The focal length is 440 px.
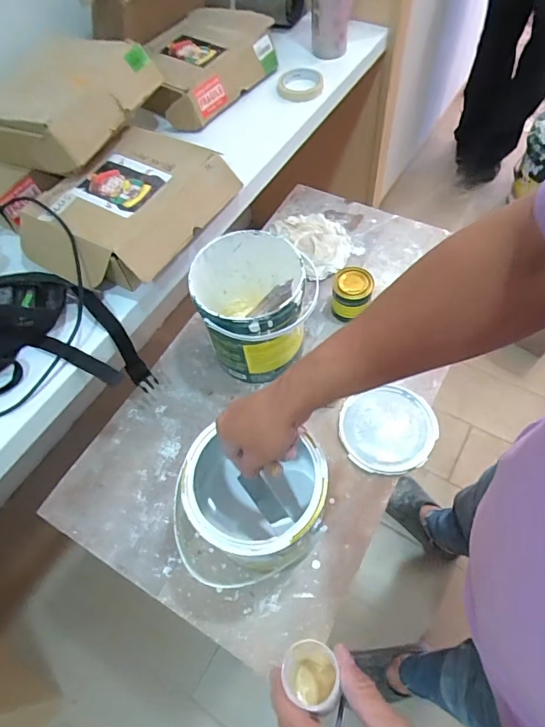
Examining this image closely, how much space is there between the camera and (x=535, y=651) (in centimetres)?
28.6

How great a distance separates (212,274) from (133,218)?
15.5 cm

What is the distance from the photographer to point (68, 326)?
0.678 m

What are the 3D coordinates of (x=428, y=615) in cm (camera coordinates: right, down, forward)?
(39.8, 64.3, 113.5)

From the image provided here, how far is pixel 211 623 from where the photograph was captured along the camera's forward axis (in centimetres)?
60.9

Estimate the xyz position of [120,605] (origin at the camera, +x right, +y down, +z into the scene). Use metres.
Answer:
(-0.416, 0.664, 1.219)

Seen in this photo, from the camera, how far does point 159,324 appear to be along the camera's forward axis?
1.662 m

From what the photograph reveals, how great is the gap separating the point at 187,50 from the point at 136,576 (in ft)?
3.248

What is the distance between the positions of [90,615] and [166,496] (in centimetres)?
73.0

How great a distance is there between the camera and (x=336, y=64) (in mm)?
1027

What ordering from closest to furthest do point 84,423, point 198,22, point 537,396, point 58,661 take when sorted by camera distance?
point 198,22
point 58,661
point 537,396
point 84,423

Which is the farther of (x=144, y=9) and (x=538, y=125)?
(x=538, y=125)

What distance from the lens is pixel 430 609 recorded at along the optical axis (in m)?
1.141

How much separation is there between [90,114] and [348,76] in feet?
2.149

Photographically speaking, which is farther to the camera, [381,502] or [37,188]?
[37,188]

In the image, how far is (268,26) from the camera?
1028mm

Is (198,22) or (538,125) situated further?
(538,125)

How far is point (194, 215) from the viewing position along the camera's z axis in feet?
2.342

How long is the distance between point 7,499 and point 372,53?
1.676m

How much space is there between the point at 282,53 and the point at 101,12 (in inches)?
14.54

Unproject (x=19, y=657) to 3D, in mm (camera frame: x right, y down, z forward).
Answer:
(-669, 779, 1177)

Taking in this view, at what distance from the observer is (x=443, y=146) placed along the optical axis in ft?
6.898

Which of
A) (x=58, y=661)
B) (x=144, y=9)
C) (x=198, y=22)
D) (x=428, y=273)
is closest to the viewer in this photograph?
(x=428, y=273)
